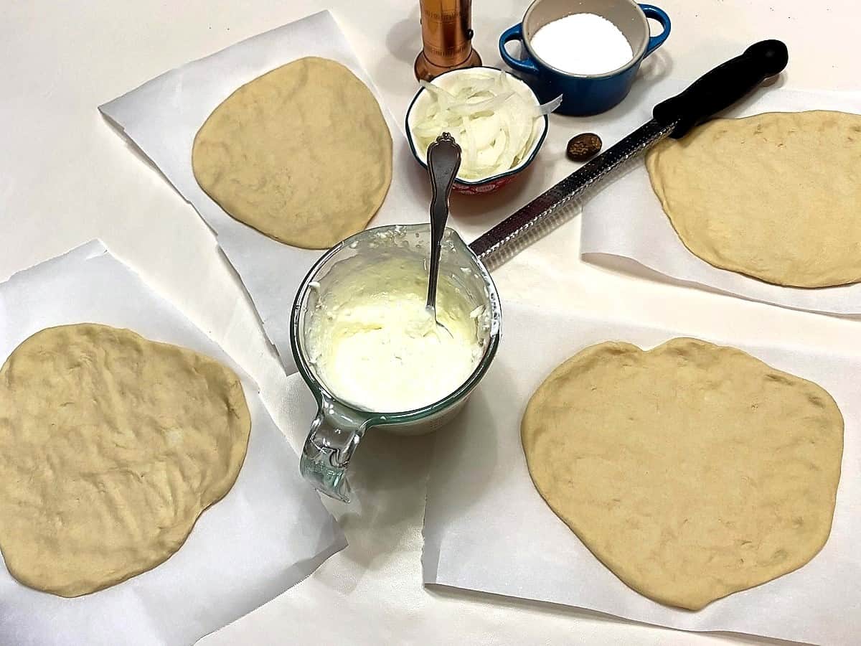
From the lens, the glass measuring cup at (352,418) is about 0.617 m away.
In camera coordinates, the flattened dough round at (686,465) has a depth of 0.699 m.
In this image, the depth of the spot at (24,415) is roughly 0.718 m.
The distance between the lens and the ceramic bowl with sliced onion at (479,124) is 0.774 m.
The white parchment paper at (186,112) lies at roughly 0.823 m from the camera.
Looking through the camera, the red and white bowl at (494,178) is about 0.757 m away.
